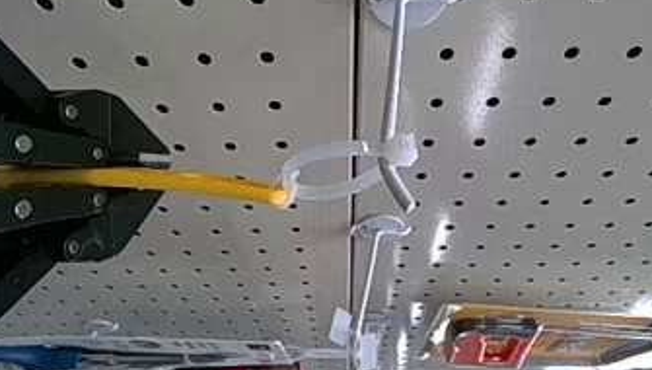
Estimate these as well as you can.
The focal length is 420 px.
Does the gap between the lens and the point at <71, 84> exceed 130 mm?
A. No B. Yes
B. Yes
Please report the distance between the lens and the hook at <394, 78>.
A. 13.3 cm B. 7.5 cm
A. 13.3 cm
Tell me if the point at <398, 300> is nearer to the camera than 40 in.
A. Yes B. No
A. Yes
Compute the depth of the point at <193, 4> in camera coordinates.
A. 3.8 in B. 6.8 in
B. 6.8 in
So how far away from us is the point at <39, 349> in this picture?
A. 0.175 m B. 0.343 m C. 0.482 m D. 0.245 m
D. 0.245 m
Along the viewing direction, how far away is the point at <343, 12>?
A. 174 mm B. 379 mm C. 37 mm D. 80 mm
A. 174 mm
